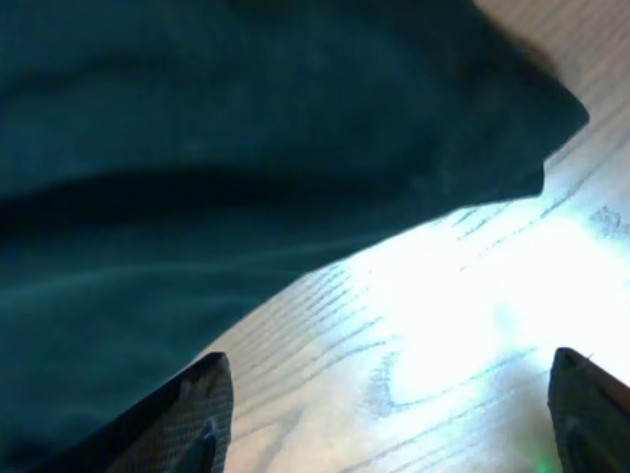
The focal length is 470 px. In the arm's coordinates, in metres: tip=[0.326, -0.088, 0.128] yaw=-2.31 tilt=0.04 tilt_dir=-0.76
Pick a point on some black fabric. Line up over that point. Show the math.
Black fabric: at (213, 116)
Spot straight below the gripper: (388, 176)
Offset right in the image ~ -0.082 m
Offset up in the image ~ 0.028 m
Image right, in the arm's axes = (cos(yaw), sin(yaw)) = (cos(-2.31), sin(-2.31)) = (-0.674, -0.739)
Image up, in the arm's axes = (-sin(yaw), cos(yaw)) = (0.739, -0.674)
Move = offset right * image right + offset up * image up = -0.082 * (-0.674, -0.739) + 0.028 * (0.739, -0.674) = (0.076, 0.042) m
New position = tip + move = (0.326, -0.088) + (0.076, 0.042) = (0.402, -0.046) m
Distance to move = sqrt(0.076**2 + 0.042**2) = 0.087 m
Lined up already (within 0.02 m)? 0.087 >= 0.02, so no
